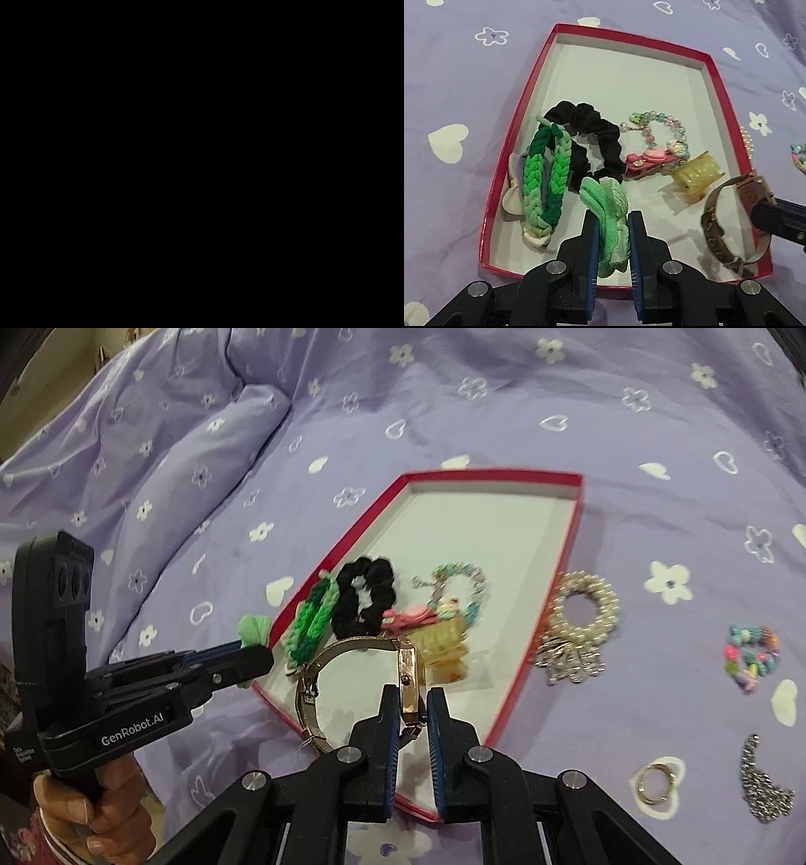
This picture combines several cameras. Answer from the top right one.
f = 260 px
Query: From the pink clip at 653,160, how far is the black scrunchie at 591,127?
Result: 5.9 centimetres
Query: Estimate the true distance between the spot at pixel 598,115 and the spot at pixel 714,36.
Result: 30.9 centimetres
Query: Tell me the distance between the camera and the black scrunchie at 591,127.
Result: 21.8 centimetres
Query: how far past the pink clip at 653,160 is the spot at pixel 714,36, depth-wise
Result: 17.0 centimetres
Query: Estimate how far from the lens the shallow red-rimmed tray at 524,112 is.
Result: 21.9 centimetres
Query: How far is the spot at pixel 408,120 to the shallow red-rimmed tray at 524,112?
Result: 11.3 centimetres
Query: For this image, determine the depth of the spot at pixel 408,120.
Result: 17.9 centimetres
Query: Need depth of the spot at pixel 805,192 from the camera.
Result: 26.9 centimetres
